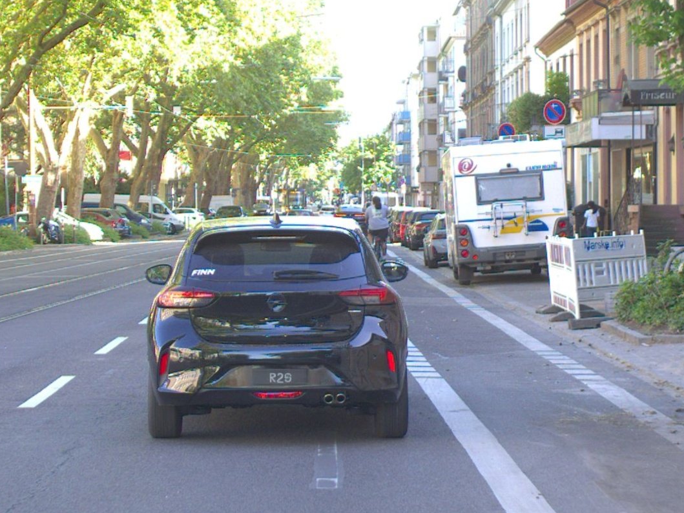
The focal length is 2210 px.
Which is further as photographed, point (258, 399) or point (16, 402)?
point (16, 402)

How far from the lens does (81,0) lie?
74.0 metres

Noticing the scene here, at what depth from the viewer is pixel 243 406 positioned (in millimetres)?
13560

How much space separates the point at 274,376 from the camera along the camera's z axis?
531 inches

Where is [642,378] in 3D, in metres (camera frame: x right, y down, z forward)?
(2.73, 1.10, 20.07)

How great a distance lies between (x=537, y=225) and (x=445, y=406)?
1065 inches

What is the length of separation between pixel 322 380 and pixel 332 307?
455 millimetres

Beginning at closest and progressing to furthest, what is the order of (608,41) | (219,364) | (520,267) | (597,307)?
1. (219,364)
2. (597,307)
3. (520,267)
4. (608,41)

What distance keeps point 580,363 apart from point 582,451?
766 centimetres

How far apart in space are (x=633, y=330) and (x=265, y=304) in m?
13.0

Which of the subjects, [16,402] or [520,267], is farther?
[520,267]

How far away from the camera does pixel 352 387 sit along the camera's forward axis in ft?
44.1

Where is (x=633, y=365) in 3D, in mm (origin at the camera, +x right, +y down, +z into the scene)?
(2887, 1070, 21955)

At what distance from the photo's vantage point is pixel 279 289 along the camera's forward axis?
13.6 metres

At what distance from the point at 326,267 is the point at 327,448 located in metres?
1.18

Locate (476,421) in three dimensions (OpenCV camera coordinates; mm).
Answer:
(958, 1171, 15816)

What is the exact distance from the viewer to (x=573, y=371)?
68.7ft

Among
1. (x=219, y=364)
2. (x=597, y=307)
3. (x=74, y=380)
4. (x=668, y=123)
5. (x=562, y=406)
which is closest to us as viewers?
(x=219, y=364)

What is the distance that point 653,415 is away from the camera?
1646cm

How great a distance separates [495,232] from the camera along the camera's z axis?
4376 cm

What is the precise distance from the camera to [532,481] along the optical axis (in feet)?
41.0

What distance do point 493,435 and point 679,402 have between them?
3.25m

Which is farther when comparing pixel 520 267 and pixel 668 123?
pixel 668 123
